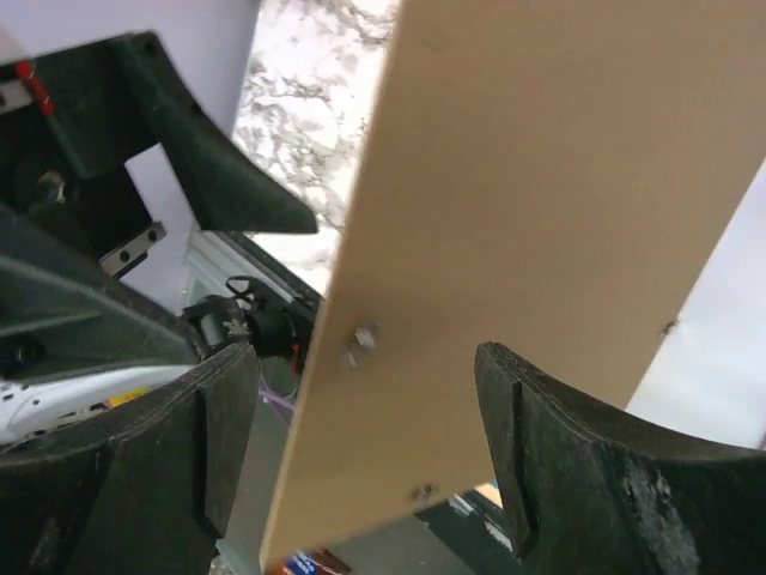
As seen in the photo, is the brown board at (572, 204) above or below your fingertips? above
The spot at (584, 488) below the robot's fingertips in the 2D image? yes
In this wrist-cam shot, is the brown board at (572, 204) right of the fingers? yes
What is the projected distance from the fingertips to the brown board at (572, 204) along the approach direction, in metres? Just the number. 0.083
